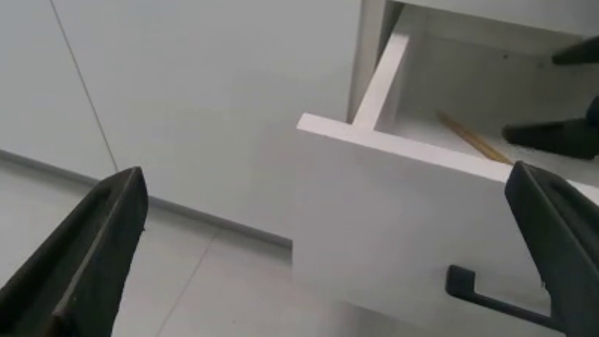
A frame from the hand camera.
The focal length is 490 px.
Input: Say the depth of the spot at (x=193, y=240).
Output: The camera is 0.867 meters from the spot at (x=193, y=240).
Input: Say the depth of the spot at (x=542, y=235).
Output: The camera is 0.113 meters from the spot at (x=542, y=235).
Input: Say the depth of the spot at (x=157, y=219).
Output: The camera is 0.903 meters from the spot at (x=157, y=219).
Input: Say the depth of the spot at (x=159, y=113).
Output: The camera is 0.663 meters from the spot at (x=159, y=113).
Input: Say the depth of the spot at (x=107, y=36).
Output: The camera is 0.597 meters from the spot at (x=107, y=36).
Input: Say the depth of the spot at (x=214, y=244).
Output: The camera is 0.861 meters from the spot at (x=214, y=244).
